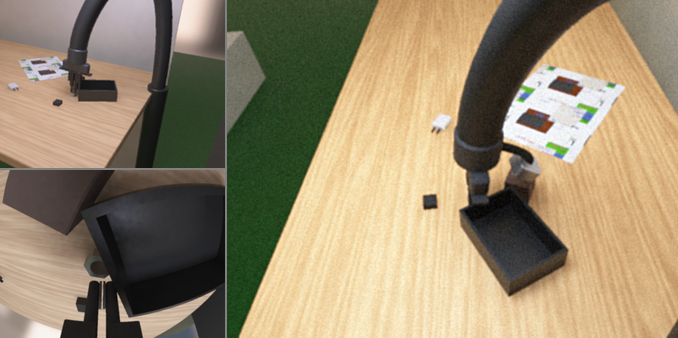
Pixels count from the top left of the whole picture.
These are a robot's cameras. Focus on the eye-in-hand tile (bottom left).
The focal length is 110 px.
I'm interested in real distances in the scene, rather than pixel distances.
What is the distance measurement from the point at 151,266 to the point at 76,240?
3.25 inches

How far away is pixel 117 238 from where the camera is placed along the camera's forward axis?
0.09 m

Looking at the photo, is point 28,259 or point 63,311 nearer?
point 28,259

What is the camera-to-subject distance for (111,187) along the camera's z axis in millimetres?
74

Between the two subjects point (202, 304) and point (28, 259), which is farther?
point (202, 304)

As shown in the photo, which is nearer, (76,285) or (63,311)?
(76,285)

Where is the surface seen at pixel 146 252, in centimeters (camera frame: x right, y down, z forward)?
(3.4, -0.2, 10.2)

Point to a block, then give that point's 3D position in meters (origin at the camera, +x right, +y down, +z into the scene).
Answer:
(80, 304), at (-0.044, 0.073, 0.136)

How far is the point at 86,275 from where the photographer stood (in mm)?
123

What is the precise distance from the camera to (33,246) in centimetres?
10.0

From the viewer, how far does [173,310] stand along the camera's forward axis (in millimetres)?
178

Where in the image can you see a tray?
[171, 241]

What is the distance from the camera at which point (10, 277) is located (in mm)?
135

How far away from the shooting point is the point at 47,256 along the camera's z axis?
10.8 centimetres

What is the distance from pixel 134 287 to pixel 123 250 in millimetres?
47

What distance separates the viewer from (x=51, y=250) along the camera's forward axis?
0.342 feet

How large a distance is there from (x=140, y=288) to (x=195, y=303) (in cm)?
18.1

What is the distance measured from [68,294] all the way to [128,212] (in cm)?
14.0

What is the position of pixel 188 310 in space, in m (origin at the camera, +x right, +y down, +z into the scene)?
(0.190, 0.133, 0.189)

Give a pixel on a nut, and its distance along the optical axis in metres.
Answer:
(93, 267), 0.108 metres
